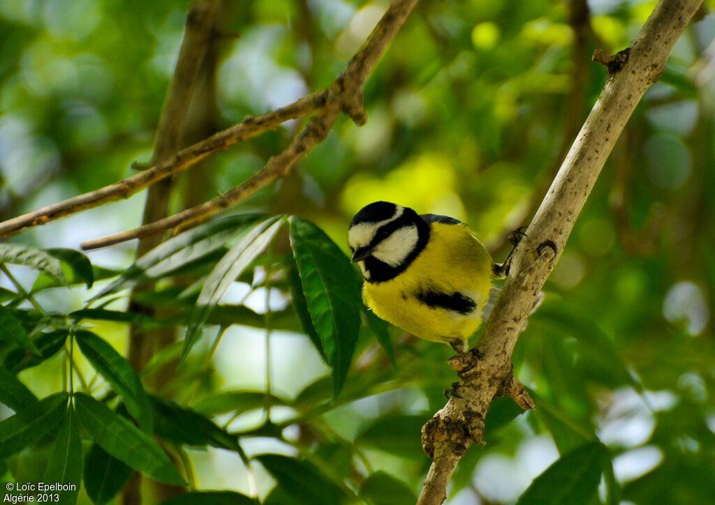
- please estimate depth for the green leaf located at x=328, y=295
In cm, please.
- 49cm.
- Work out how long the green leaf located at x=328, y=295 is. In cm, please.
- 7cm.
